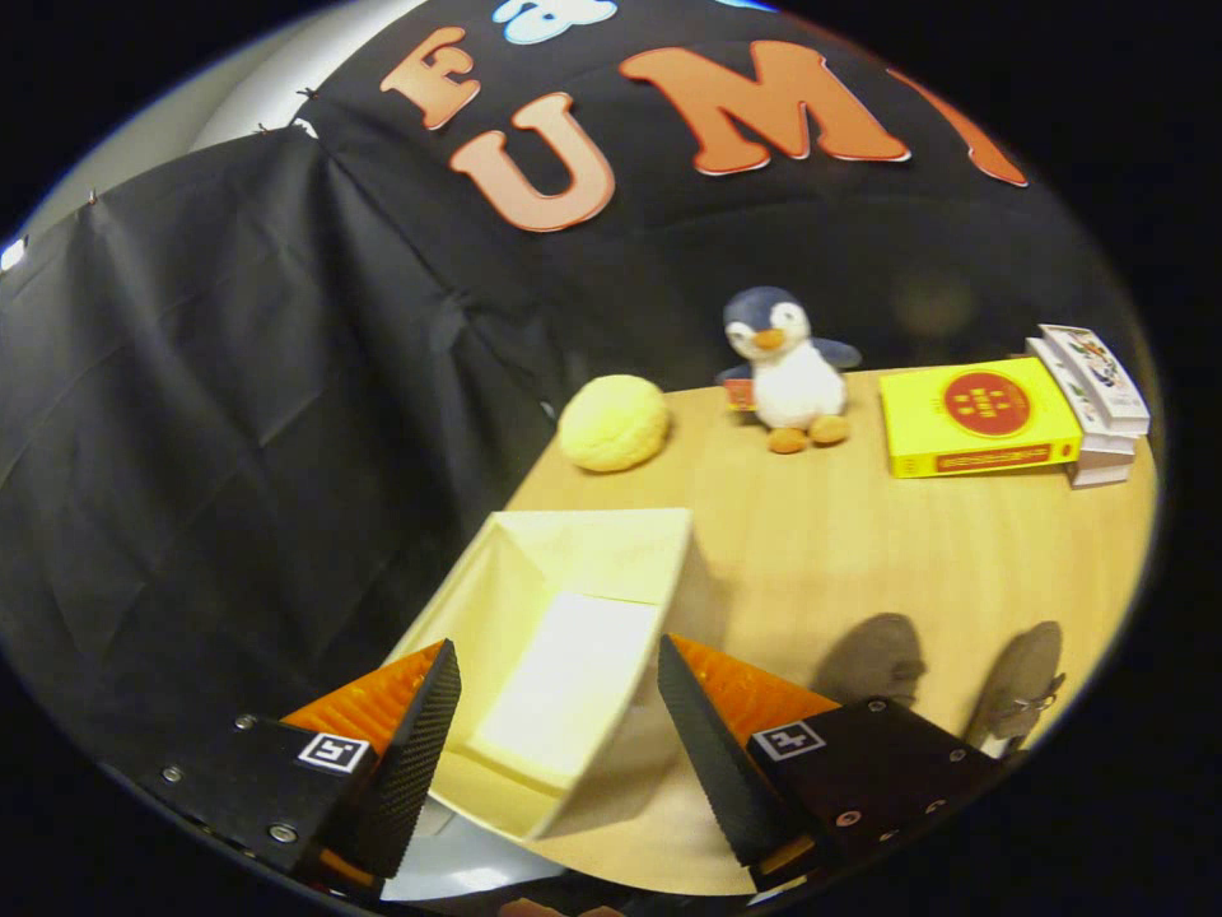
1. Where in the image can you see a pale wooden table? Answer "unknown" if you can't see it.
<873, 561>
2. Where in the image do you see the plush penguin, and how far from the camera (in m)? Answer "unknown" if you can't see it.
<791, 369>, 0.424 m
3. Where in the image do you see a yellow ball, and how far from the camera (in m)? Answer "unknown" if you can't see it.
<614, 423>, 0.559 m
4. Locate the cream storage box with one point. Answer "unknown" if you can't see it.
<568, 637>
